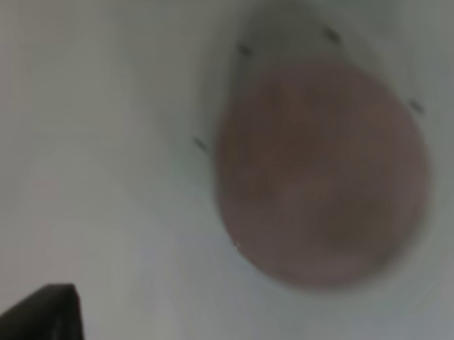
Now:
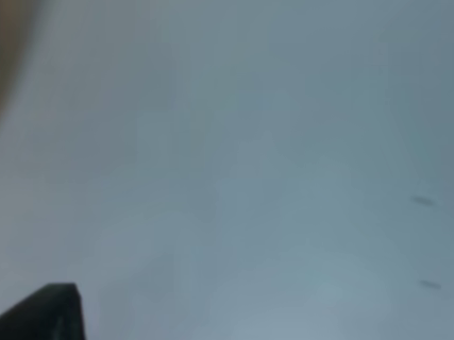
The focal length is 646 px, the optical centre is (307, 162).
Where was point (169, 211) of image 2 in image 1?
out of view
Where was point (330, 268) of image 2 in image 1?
[56, 233]
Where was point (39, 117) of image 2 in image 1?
out of view
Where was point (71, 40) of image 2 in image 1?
out of view
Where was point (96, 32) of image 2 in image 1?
out of view
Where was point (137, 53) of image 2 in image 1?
out of view
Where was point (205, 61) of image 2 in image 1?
out of view
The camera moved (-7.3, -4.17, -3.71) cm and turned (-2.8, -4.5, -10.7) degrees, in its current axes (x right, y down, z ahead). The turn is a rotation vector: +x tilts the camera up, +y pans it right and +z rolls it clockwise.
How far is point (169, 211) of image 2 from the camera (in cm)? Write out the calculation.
In image 1: out of view, so can't triangulate
Estimated depth ≈ 25.1 cm
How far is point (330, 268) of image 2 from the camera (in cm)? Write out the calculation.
In image 1: (56, 233)
Lens distortion: small
Without the rotation = (56, 233) rotated by (2.8, 4.5, 10.7) degrees = (107, 158)
Shift in x = 107 - 330 = -223 px
Pixels from centre = 107 - 307 = -200 px
Depth = (focal length · move right - pixels from centre · move ahead) / shift = (646 · (-7.3) - (-200) · (-3.71)) / (-223) = (-4715.8 - 742) / (-223) = -5457.8 / (-223) = 24.5 cm
